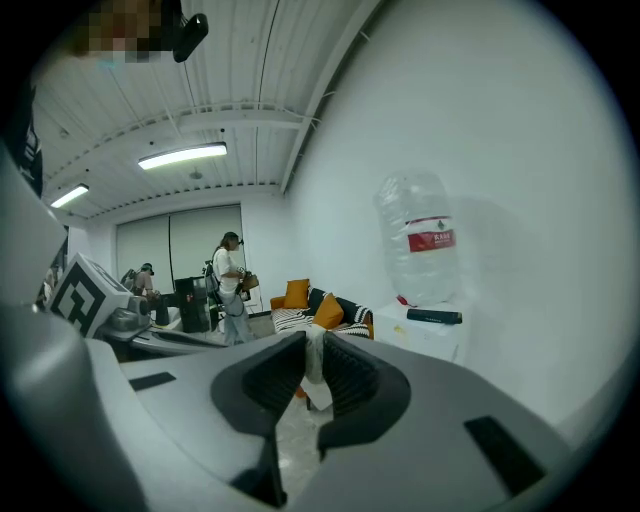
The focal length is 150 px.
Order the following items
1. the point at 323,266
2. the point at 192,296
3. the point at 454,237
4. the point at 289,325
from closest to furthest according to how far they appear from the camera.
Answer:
the point at 454,237 < the point at 289,325 < the point at 323,266 < the point at 192,296

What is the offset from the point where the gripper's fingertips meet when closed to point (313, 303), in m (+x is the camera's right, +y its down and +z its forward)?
(-0.049, 0.554, 1.880)

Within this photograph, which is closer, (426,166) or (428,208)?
(428,208)

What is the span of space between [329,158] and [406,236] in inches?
51.36

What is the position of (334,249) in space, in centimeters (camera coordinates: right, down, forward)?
(16.6, -8.7, 148.7)

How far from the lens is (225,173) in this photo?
2297 millimetres

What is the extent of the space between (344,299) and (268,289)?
6.436 feet

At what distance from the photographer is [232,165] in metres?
2.129

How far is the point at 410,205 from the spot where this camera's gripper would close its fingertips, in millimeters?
487

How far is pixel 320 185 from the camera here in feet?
5.270

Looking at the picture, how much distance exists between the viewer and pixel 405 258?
0.449m

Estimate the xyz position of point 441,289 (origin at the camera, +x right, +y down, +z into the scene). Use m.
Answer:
(0.390, 0.098, 0.395)

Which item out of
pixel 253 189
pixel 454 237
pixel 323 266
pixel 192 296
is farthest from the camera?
pixel 253 189

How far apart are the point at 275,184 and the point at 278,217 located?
78.5 centimetres

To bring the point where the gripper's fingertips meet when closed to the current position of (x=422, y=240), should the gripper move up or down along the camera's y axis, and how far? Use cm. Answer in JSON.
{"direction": "up", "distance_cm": 10.6}

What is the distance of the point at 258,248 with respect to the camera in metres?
2.919

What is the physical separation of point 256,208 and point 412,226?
3.124 meters

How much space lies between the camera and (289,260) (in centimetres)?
302.5

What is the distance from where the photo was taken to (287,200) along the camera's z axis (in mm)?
3080

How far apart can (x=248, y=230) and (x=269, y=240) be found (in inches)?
18.97

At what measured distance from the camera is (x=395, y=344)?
46.7 cm

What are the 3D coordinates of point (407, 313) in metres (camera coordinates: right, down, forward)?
(0.290, 0.178, 0.433)

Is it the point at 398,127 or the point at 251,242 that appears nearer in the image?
the point at 398,127

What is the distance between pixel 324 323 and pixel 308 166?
1903 mm

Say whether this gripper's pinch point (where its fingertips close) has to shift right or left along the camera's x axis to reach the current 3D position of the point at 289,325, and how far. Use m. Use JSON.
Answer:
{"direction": "left", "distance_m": 0.302}

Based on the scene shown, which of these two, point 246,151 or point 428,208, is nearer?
point 428,208

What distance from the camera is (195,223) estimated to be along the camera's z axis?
2658 millimetres
